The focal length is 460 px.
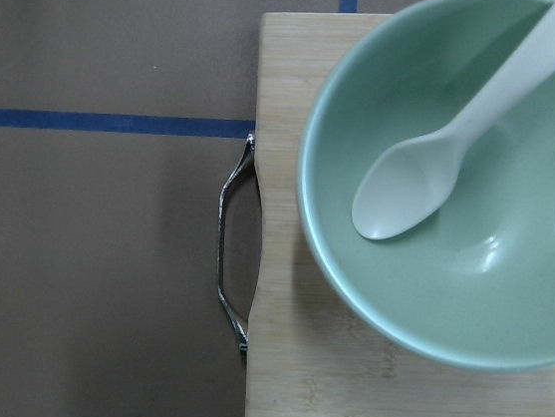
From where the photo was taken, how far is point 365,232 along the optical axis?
0.685 ft

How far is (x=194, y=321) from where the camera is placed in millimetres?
252

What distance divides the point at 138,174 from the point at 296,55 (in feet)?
0.352

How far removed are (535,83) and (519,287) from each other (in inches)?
3.25

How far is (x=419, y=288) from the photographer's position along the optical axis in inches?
7.95

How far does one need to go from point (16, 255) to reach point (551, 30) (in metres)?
0.273

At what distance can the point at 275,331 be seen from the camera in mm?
235

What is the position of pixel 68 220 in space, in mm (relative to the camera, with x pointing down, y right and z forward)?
(7, -117, 255)

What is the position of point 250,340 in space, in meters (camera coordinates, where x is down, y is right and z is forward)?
(0.068, -0.014, 0.236)

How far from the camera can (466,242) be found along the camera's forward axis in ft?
0.702

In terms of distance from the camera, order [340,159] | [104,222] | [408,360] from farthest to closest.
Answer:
[104,222] > [408,360] > [340,159]

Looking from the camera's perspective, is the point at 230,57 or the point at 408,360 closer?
the point at 408,360

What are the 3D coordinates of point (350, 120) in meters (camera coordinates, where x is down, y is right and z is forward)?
(-0.037, 0.030, 0.193)

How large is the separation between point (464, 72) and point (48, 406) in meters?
0.273

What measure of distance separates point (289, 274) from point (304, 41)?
121mm

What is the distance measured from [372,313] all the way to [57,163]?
0.192 metres

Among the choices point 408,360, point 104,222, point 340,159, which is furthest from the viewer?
point 104,222

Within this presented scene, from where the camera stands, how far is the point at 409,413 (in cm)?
23.3

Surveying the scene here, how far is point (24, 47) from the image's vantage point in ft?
0.845

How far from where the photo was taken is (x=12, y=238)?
255mm

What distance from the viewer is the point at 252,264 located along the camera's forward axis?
25.2cm

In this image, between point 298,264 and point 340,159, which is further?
point 298,264
